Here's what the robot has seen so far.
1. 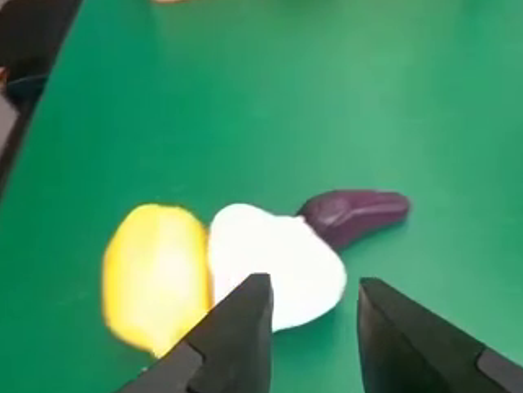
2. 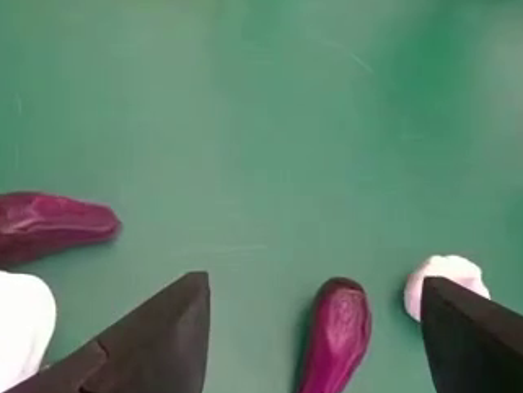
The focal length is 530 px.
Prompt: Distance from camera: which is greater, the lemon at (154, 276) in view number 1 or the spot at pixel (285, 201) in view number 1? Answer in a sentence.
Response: Between the spot at pixel (285, 201) in view number 1 and the lemon at (154, 276) in view number 1, the one that lies farther from the camera is the spot at pixel (285, 201) in view number 1.

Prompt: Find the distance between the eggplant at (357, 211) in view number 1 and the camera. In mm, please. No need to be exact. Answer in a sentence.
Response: Measured from the camera, the eggplant at (357, 211) in view number 1 is 249mm away.

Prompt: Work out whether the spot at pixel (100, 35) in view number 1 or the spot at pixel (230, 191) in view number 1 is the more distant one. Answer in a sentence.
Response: Of the spot at pixel (100, 35) in view number 1 and the spot at pixel (230, 191) in view number 1, the more remote from the camera is the spot at pixel (100, 35) in view number 1.

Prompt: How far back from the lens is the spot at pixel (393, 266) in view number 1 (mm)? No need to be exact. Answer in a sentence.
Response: From where the picture was taken, the spot at pixel (393, 266) in view number 1 is about 249mm away.

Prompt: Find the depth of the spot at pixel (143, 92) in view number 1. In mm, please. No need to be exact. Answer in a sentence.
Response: The depth at the spot at pixel (143, 92) in view number 1 is 347mm.

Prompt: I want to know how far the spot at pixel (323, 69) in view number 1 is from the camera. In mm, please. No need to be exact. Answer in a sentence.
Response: Seen from the camera, the spot at pixel (323, 69) in view number 1 lies at a depth of 335mm.

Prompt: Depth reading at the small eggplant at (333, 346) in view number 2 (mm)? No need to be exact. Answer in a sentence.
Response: The distance between the lens and the small eggplant at (333, 346) in view number 2 is 202mm.

